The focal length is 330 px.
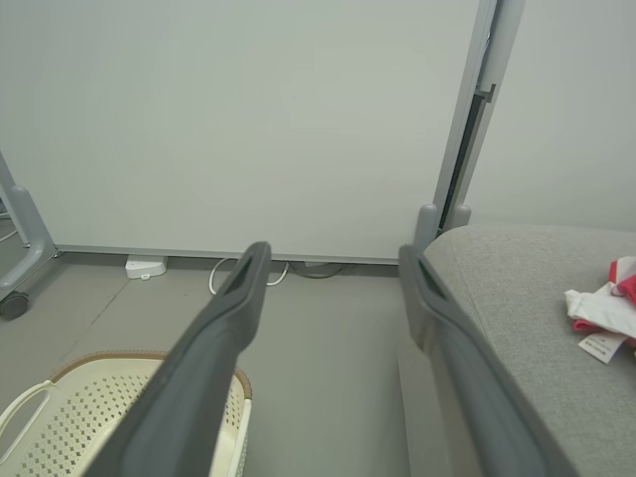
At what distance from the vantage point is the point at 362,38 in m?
0.55

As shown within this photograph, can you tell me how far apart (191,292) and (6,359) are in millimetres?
374

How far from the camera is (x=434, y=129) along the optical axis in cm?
63.6

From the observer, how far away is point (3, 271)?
874 mm

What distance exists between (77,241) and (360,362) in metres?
0.77

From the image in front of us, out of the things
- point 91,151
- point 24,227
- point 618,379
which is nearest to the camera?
point 618,379

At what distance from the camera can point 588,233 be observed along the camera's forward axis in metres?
0.43

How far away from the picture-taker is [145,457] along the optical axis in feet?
0.17

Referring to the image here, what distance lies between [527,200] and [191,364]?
2.712 ft

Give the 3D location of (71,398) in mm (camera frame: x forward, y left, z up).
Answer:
(483, 366, -238)

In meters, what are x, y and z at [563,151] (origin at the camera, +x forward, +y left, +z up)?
(0.638, -0.517, 0.184)

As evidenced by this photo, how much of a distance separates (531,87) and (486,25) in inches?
5.85

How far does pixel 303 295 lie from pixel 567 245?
582mm

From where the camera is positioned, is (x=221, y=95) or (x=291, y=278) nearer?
(x=221, y=95)

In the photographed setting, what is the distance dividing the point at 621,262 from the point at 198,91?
0.70 metres

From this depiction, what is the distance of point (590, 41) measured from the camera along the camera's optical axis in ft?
1.71

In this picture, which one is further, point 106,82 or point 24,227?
point 24,227

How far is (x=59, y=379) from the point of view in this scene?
46.3 cm

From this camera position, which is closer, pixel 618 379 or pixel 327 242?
pixel 618 379

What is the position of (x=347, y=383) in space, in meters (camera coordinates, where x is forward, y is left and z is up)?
(0.628, -0.057, -0.285)

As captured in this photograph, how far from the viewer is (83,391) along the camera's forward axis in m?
0.49

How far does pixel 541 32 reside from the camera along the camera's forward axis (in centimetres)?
52.5

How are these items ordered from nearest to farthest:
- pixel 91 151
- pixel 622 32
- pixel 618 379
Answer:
pixel 618 379, pixel 622 32, pixel 91 151
